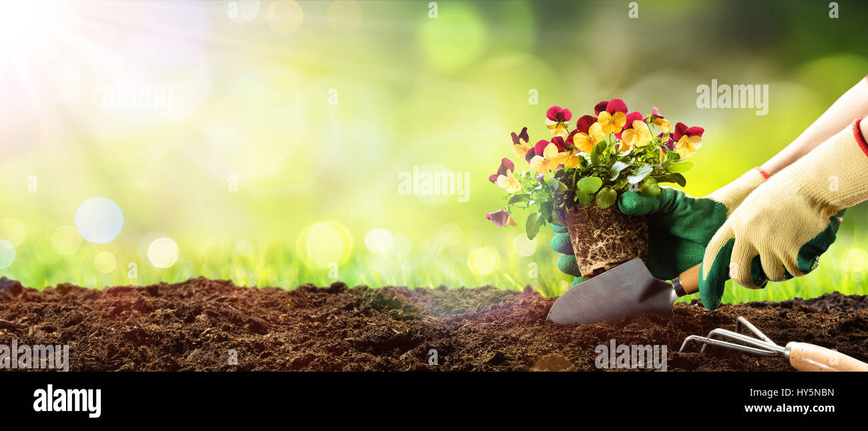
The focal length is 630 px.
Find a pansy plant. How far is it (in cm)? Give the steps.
Position in the image: (592, 161)
Edge pixels: (486, 215), (702, 129)
Span in the image = √((702 - 486)² + (215 - 129)²) = 232 px
Actual span ≈ 20.5 cm
Depth = focal length · actual span / span in the image = 630 · 20.5 / 232 = 55.7 cm
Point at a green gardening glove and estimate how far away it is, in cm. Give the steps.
Position in the image: (673, 225)
Edge pixels: (558, 265), (764, 181)
Span in the image = √((764 - 558)² + (265 - 181)²) = 222 px
Actual span ≈ 20.6 cm
Depth = focal length · actual span / span in the image = 630 · 20.6 / 222 = 58.5 cm
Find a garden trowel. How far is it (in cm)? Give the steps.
Position in the image: (623, 294)
Edge pixels: (549, 311), (698, 280)
Span in the image = √((698 - 549)² + (311 - 280)²) = 152 px
Actual span ≈ 13.3 cm
Depth = focal length · actual span / span in the image = 630 · 13.3 / 152 = 55.1 cm
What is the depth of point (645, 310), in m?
0.548
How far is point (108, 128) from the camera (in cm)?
77.5
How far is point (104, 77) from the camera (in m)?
0.756
